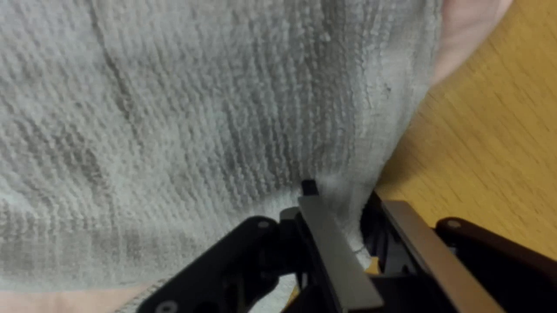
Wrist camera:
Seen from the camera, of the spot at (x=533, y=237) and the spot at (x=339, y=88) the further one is the spot at (x=533, y=237).
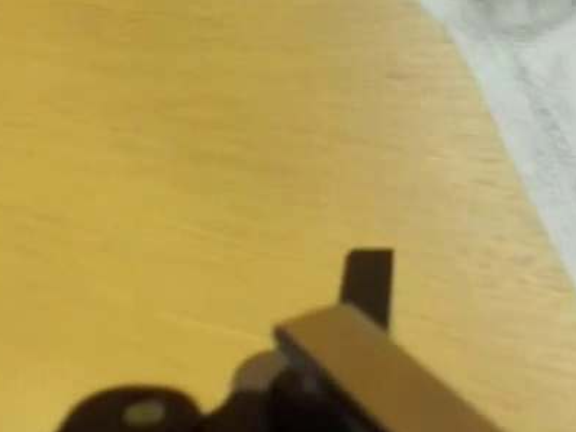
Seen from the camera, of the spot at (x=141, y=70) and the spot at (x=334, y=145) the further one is the spot at (x=141, y=70).
